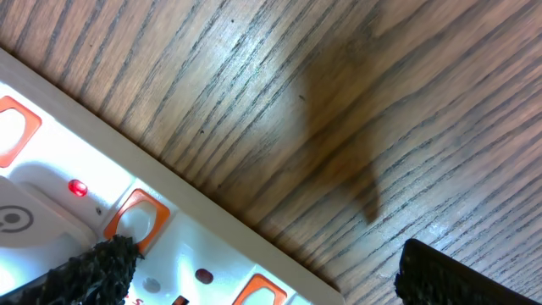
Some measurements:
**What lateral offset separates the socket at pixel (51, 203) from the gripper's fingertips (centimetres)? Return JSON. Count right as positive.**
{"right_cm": -7.2}

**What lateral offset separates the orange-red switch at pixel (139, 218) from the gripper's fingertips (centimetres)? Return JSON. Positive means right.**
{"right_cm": -4.6}

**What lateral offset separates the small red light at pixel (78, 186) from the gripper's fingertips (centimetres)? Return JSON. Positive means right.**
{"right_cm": -6.6}

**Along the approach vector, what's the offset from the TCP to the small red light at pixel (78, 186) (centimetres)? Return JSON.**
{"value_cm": 0.9}

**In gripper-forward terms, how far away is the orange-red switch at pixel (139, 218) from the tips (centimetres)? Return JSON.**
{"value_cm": 0.7}

